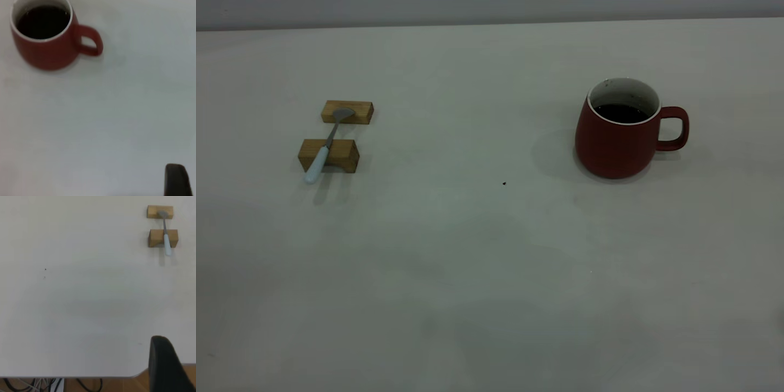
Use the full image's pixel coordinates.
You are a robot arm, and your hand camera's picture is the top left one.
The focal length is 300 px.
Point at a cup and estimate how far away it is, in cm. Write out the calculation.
Position in the image: (43, 50)
Edges: (13, 40), (76, 18)
Size in pixels = sqrt((76 - 13)**2 + (40 - 18)**2) = 67 px
True size ~ 8.8 cm
Depth = focal length * true size / size in pixels = 300 * 8.8 / 67 = 39.4 cm
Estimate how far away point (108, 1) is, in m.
0.50
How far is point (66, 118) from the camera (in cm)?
43.3
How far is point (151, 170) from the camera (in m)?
0.42
